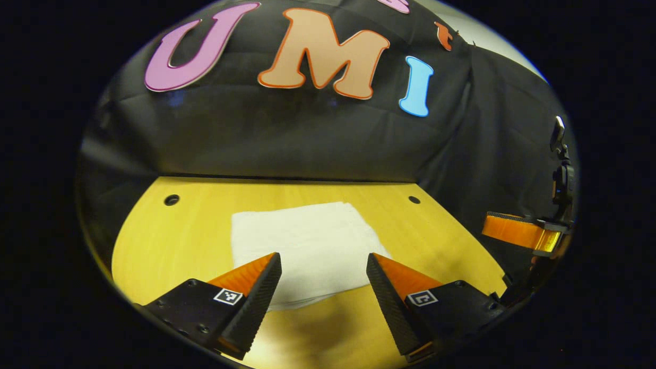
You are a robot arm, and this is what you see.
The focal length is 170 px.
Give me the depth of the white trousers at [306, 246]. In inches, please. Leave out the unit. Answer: 13.0
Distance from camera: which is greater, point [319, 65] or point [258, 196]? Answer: point [258, 196]
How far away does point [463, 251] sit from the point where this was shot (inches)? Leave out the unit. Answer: 15.0
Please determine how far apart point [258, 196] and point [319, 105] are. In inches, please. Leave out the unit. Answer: 13.4
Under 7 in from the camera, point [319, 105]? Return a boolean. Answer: False
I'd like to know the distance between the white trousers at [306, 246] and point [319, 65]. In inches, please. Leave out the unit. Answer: 19.3
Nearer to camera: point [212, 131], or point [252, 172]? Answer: point [212, 131]
